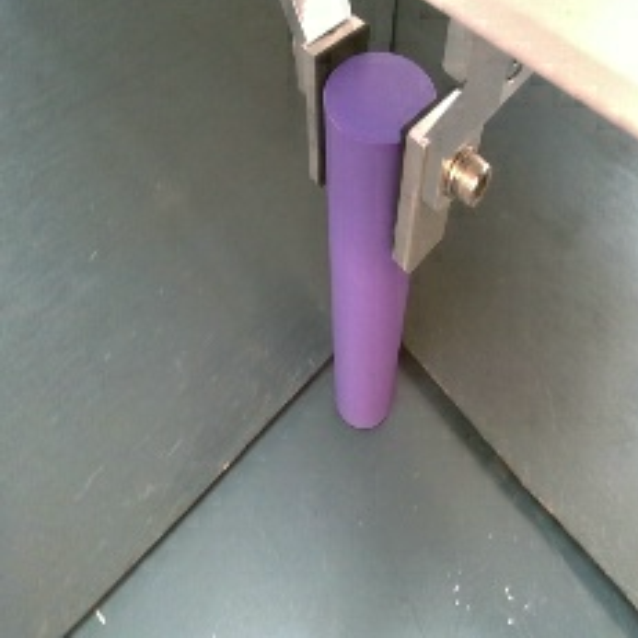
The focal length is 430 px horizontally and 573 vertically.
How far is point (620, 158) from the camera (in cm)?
19.6
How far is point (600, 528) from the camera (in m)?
0.195
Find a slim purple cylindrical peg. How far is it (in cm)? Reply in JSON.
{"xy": [368, 100], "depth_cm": 12.7}
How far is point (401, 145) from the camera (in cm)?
12.3
